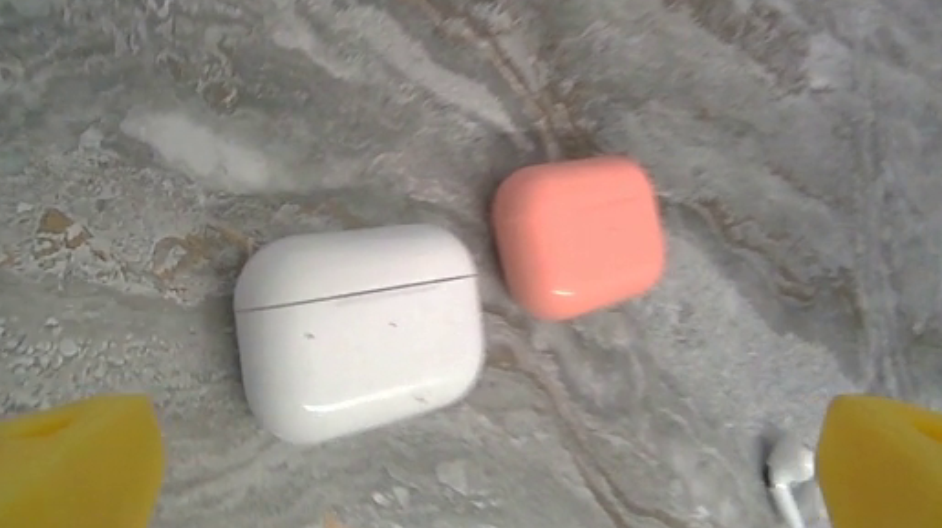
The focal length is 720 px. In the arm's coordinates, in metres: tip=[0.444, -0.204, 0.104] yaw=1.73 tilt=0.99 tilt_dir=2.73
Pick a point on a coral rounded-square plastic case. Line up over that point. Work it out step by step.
Coral rounded-square plastic case: at (577, 236)
Going straight down, the gripper lands at: (258, 423)
Error right in the picture: about 0.083 m
Error up in the picture: about 0.048 m
Picture right, in the arm's axes = (cos(yaw), sin(yaw)) = (cos(1.73), sin(1.73)) = (-0.159, 0.987)
Picture up, in the arm's axes = (-sin(yaw), cos(yaw)) = (-0.987, -0.159)
Move = error right * picture right + error up * picture up = 0.083 * (-0.159, 0.987) + 0.048 * (-0.987, -0.159) = (-0.061, 0.074) m
New position = tip + move = (0.444, -0.204) + (-0.061, 0.074) = (0.383, -0.130) m
Distance to move = sqrt((-0.061)^2 + 0.074^2) = 0.096 m
Lined up before moving (within 0.02 m)? 0.096 >= 0.02, so no
